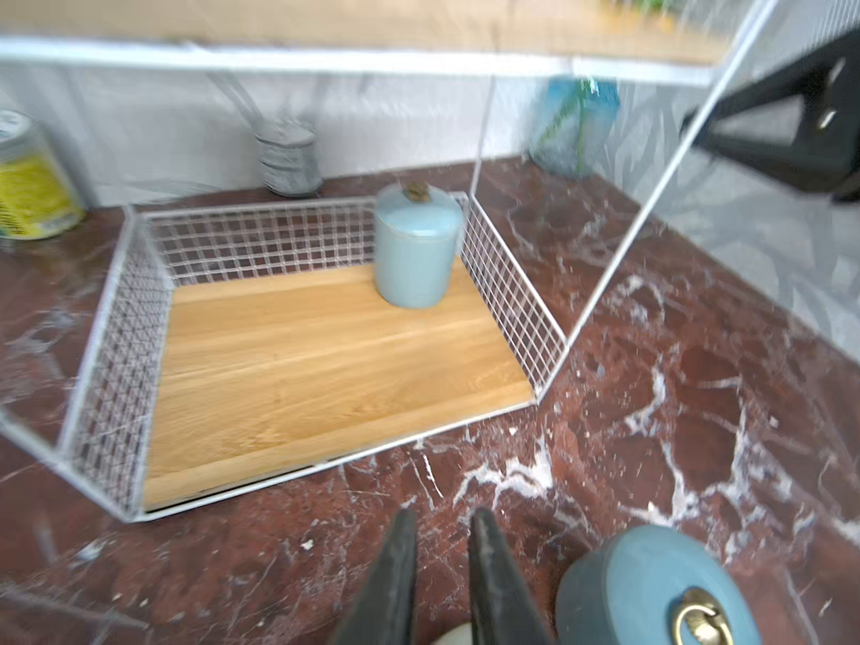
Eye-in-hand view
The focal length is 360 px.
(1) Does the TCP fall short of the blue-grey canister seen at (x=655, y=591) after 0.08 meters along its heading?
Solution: nope
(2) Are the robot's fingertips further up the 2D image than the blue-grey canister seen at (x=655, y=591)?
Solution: yep
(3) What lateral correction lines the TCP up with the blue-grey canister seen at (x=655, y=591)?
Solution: right: 100 millimeters
